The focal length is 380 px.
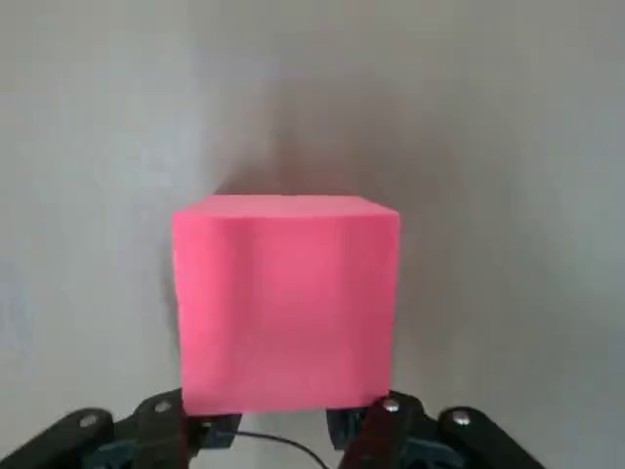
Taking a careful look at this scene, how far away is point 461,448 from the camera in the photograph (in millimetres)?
93

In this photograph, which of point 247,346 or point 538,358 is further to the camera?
point 538,358

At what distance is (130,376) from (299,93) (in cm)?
14.5

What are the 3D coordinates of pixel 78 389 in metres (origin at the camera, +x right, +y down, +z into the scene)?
(-0.106, 0.068, 0.168)

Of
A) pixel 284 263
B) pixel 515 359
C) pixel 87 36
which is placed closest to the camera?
pixel 284 263

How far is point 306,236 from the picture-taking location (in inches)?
3.85

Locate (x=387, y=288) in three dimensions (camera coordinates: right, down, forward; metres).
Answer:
(0.019, 0.014, 0.103)

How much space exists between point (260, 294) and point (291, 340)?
0.051ft

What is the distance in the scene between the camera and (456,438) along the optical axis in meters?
0.094

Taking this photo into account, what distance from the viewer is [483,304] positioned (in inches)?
7.10

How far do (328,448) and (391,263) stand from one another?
13.1cm

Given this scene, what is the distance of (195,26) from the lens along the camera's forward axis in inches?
5.73

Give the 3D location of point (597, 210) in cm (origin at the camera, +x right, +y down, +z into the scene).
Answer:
(13.3, -1.3, 17.7)

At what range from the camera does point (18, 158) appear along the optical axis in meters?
0.148

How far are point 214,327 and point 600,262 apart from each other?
0.186 meters

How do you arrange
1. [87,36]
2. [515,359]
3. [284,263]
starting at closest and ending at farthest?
[284,263]
[87,36]
[515,359]

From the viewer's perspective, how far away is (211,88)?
150mm

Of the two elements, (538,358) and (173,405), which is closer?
(173,405)

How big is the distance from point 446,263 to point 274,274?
0.104 metres

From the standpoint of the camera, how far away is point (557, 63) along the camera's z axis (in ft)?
0.533

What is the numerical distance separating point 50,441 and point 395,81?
0.537 ft

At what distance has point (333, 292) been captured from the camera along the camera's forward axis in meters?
0.101

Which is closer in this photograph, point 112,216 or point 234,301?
point 234,301
